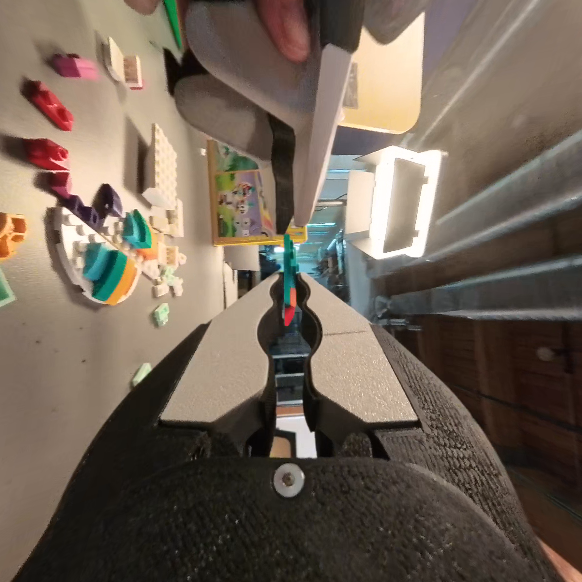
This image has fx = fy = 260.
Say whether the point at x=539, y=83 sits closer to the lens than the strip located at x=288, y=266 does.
No.
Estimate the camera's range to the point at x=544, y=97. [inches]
88.2 in.
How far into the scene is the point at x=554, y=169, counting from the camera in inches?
68.2 in.
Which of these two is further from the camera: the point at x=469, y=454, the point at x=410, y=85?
The point at x=410, y=85.
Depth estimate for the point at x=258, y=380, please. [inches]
2.9 in.
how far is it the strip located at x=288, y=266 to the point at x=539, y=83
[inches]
135.9 in.
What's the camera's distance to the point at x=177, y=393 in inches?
2.8 in.
